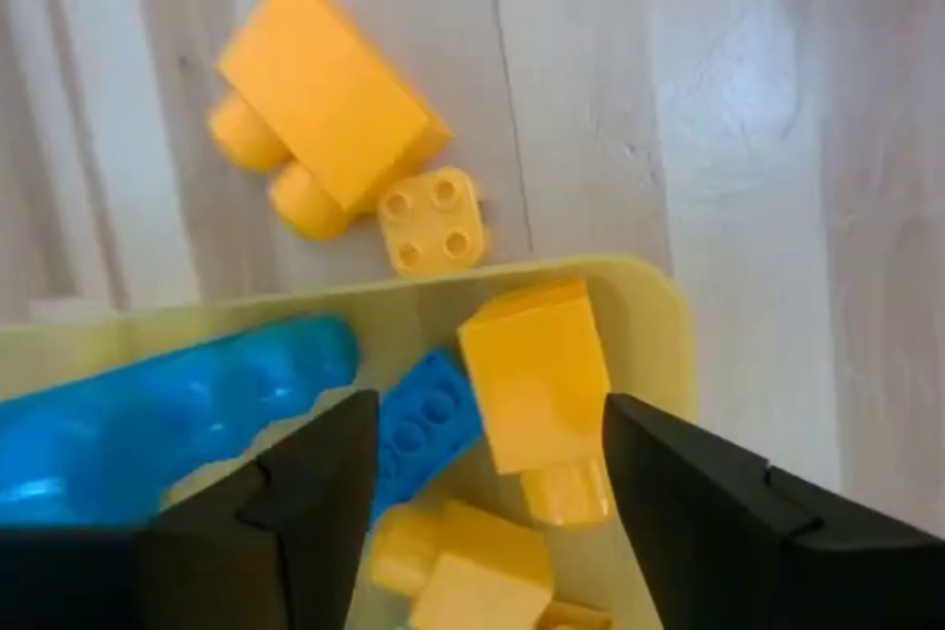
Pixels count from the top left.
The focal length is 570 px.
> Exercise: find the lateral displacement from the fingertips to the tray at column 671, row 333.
Roughly 2.6 inches to the right for the tray at column 671, row 333.
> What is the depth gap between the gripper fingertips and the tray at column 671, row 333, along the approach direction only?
3.1 inches ahead.
